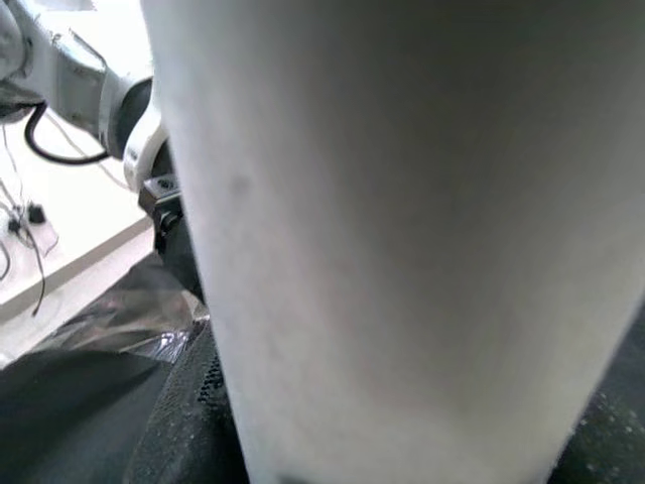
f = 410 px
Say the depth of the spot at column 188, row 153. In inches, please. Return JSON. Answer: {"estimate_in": 1.9}
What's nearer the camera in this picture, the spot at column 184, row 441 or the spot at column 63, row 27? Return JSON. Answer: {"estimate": "spot at column 184, row 441"}
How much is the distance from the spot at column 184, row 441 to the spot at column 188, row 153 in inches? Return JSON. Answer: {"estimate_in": 1.7}
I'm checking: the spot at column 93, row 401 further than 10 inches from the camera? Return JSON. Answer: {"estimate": false}
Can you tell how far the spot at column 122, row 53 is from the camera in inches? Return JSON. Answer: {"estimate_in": 7.8}
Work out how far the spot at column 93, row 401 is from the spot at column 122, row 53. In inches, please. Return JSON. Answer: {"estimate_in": 6.3}
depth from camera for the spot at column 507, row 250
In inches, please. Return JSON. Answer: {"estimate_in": 1.7}
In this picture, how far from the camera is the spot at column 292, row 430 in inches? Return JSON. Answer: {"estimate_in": 2.4}
